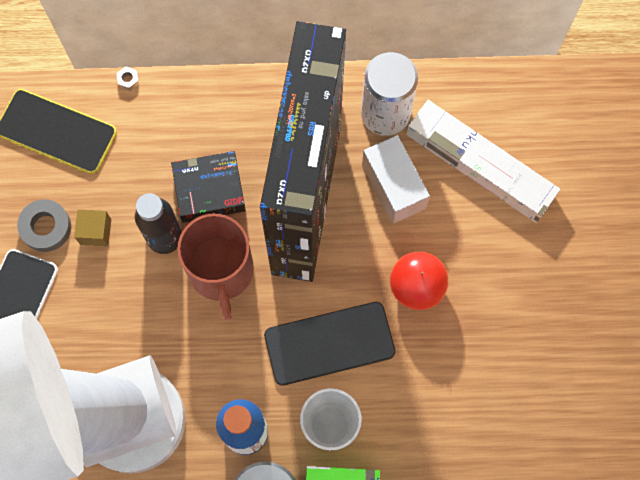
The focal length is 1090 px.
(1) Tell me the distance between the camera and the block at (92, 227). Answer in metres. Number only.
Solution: 1.36
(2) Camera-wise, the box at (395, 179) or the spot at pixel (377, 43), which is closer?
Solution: box at (395, 179)
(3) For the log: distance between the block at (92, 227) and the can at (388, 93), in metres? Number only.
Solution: 0.41
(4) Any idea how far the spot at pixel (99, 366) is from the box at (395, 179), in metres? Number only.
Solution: 0.44
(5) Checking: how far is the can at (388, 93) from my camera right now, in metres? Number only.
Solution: 1.32
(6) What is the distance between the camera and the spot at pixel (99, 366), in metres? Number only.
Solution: 1.35
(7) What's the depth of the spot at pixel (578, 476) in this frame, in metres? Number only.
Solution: 1.32
